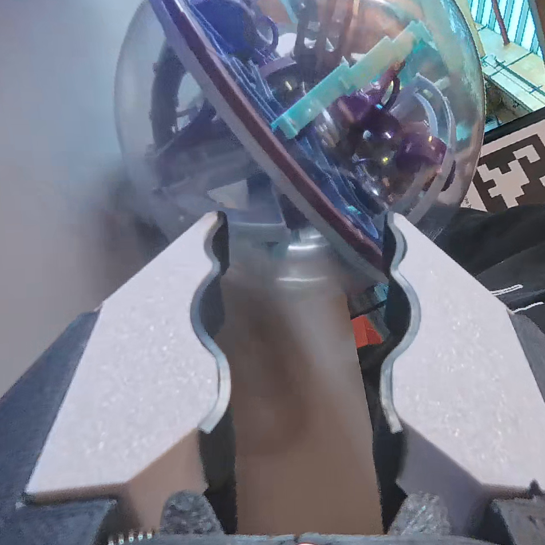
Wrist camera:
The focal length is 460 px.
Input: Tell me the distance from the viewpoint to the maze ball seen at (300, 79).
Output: 149 millimeters
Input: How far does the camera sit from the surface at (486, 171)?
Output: 903 millimeters
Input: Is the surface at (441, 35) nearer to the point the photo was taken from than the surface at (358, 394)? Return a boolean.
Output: true
